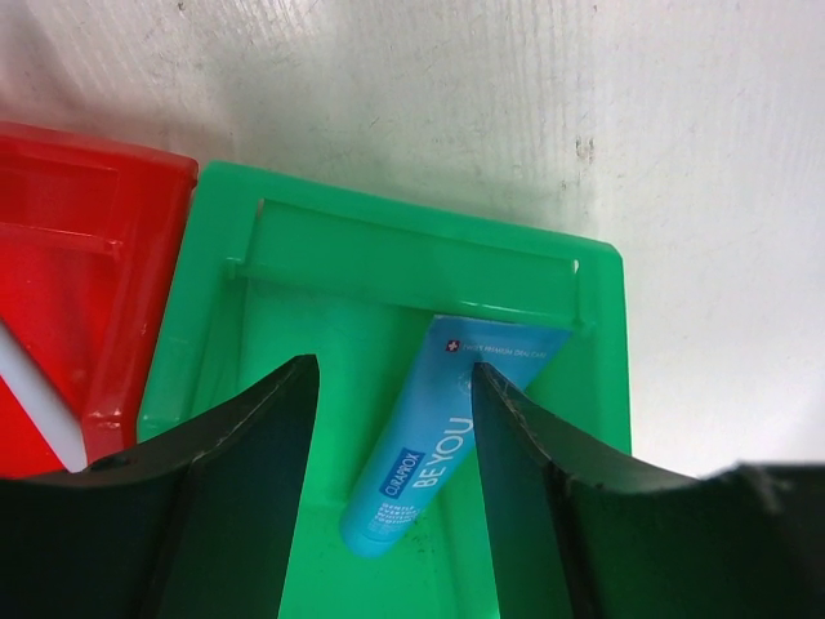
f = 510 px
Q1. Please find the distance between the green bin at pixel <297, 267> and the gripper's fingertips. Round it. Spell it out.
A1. Five centimetres.

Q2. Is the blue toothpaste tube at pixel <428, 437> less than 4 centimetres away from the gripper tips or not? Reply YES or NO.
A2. YES.

